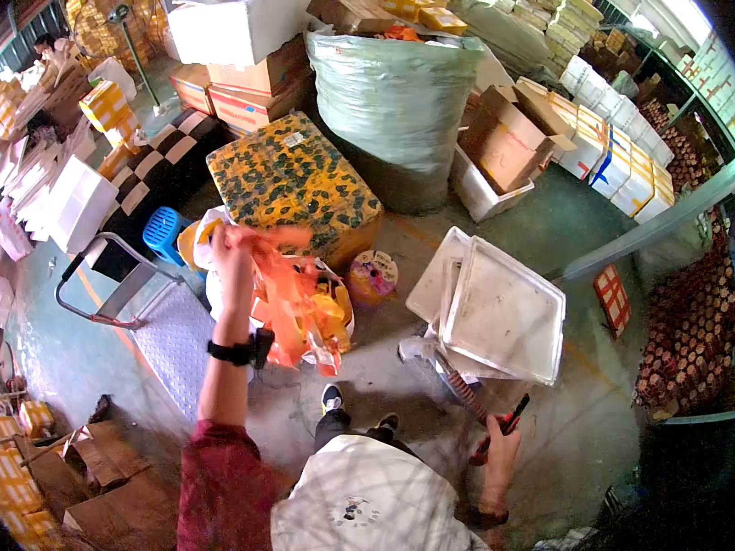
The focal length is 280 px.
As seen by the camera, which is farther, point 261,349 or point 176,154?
point 176,154

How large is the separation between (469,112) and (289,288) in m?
1.757

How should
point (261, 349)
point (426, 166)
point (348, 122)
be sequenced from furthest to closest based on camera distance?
point (426, 166)
point (348, 122)
point (261, 349)

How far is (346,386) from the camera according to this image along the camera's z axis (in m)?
1.452

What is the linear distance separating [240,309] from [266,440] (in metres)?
1.150

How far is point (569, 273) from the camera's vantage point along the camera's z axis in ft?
4.663

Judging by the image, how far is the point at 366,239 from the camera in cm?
127.8

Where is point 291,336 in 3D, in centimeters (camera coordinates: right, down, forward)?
(-18.6, 15.3, 67.0)

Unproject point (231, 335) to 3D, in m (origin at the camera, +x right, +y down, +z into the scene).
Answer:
(-0.199, 0.090, 0.377)

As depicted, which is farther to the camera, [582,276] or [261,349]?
[582,276]

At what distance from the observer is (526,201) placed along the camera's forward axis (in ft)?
6.267

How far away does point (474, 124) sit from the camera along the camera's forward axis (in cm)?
158.0

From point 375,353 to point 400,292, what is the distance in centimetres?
34.8

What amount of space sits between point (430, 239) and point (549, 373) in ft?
3.219

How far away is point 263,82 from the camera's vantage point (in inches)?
42.49

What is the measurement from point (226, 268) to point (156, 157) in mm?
1444

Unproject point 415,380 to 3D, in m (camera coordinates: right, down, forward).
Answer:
(0.248, 0.528, 1.347)

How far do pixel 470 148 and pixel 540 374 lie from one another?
145.3cm

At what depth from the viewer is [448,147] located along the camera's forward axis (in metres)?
1.341

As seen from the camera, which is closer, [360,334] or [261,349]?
[261,349]

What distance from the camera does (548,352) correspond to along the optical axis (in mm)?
1009

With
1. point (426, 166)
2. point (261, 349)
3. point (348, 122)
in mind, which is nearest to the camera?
point (261, 349)

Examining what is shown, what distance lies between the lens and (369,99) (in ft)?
3.231
